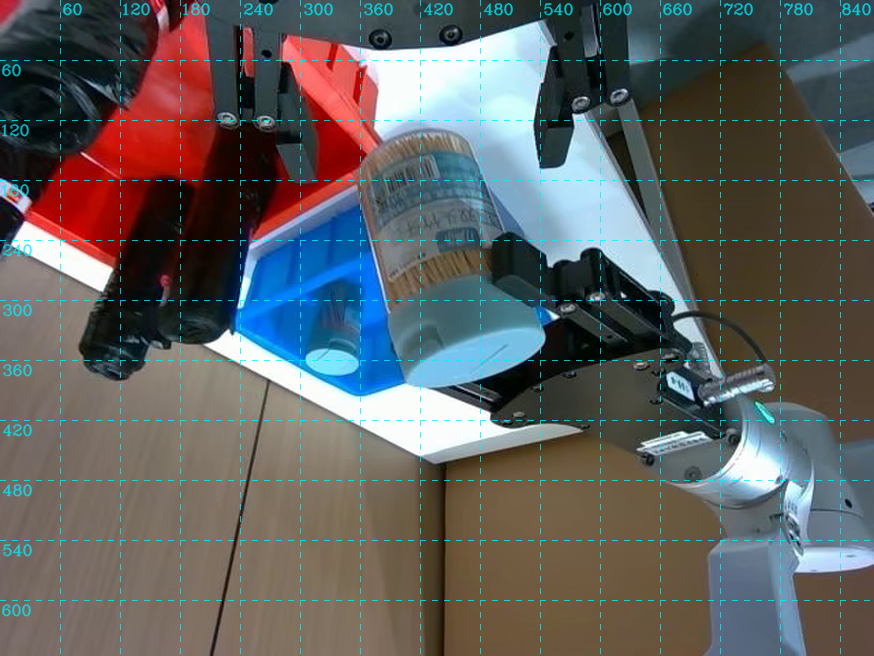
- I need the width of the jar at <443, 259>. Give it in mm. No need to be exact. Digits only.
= 42
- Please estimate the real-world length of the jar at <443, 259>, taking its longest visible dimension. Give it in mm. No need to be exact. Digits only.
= 87
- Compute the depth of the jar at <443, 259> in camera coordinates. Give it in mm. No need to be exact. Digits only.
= 166
